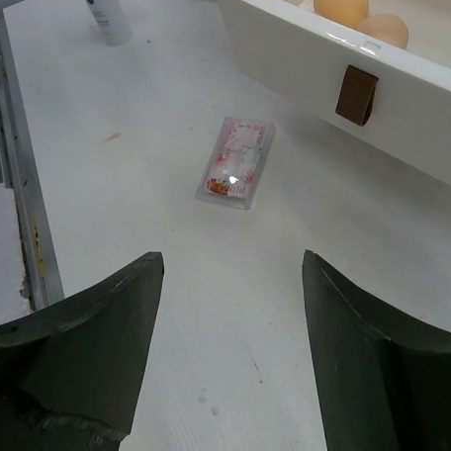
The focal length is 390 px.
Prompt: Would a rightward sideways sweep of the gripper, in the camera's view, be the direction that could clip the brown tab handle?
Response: yes

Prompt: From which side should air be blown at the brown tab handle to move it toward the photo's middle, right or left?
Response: right

